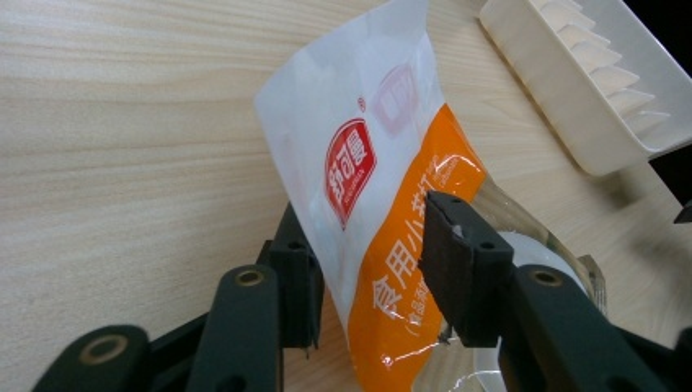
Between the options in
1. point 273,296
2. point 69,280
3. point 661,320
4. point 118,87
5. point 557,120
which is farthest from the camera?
point 557,120

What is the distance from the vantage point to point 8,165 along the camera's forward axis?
0.327 ft

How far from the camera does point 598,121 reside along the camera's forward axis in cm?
30.2

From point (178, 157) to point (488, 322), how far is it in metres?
0.113

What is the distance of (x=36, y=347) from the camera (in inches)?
3.36

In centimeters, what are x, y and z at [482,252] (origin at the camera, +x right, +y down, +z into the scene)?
(2.8, 1.1, 7.2)

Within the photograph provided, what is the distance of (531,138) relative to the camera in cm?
31.0

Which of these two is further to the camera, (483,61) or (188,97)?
(483,61)

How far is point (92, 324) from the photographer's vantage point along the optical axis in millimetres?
93

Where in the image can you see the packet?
(384, 187)

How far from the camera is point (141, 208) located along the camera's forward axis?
11.3cm

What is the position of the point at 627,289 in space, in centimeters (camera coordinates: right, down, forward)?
(21.3, 7.1, 26.5)

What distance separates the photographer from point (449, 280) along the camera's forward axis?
83 mm

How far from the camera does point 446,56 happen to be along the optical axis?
11.77 inches

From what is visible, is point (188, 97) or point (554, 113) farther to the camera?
point (554, 113)

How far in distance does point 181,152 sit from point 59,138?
3.6 cm

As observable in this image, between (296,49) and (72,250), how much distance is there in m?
0.144

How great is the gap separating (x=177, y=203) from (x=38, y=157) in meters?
0.040
